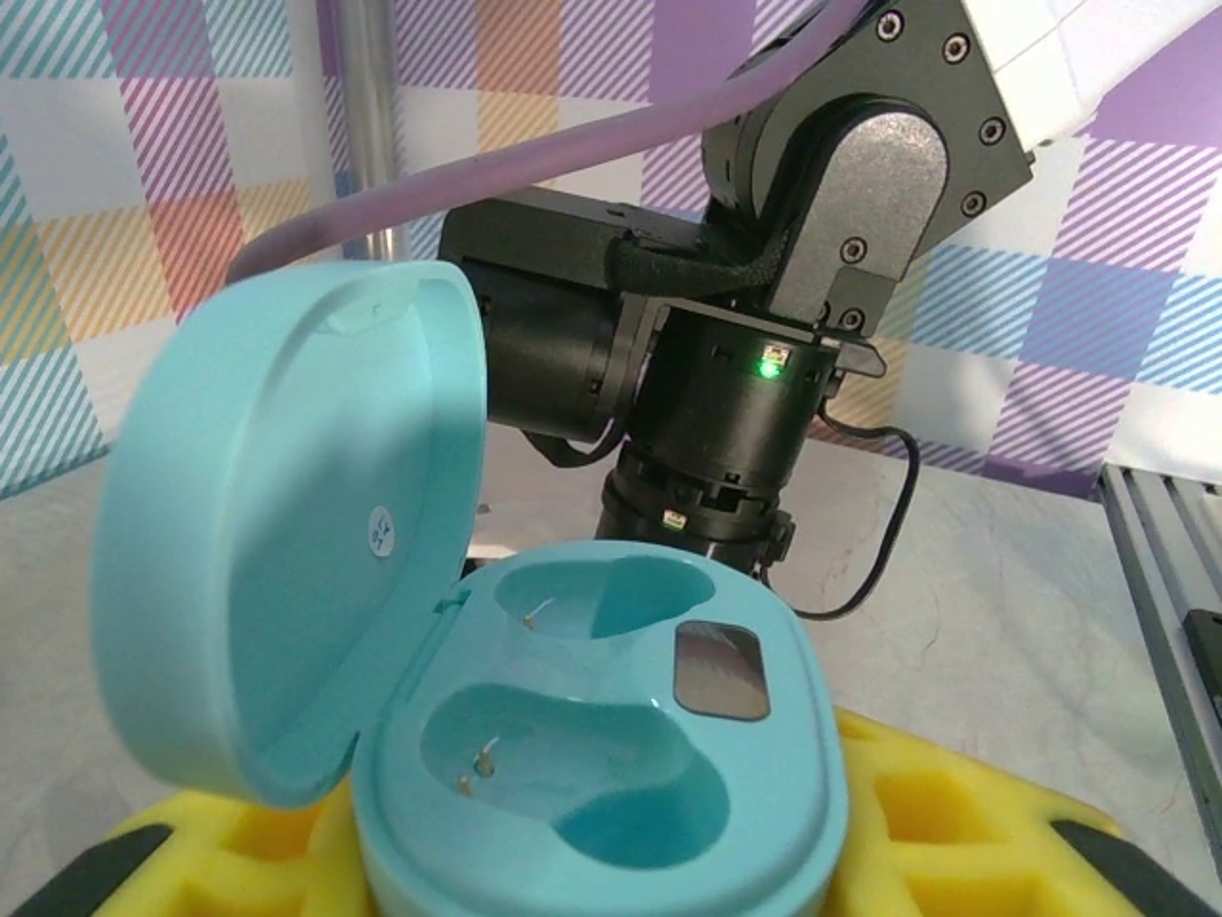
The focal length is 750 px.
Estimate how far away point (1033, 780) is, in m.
0.344
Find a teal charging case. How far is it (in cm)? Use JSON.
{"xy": [583, 726], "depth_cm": 8.1}
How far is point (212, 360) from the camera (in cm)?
6.3
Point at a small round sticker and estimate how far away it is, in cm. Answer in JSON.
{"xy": [379, 520], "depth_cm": 10.2}
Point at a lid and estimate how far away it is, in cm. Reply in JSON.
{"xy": [291, 491], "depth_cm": 8.1}
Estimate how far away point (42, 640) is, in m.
0.390
